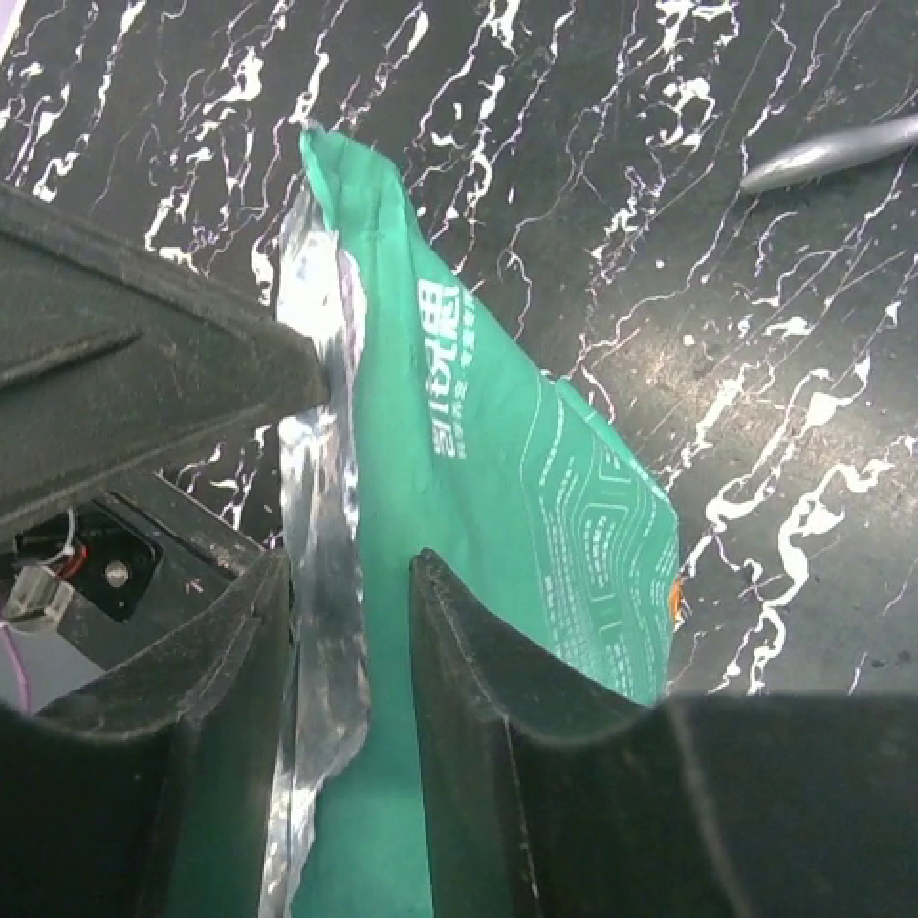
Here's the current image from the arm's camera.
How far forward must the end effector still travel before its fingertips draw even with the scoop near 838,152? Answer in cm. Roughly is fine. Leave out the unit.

28

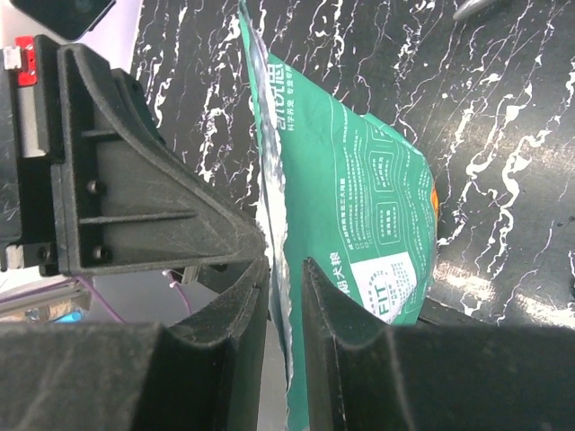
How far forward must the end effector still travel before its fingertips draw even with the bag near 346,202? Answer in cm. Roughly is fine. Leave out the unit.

7

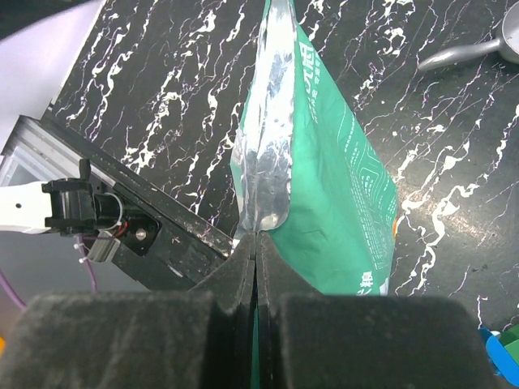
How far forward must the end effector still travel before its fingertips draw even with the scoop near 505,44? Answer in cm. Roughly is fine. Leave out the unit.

31

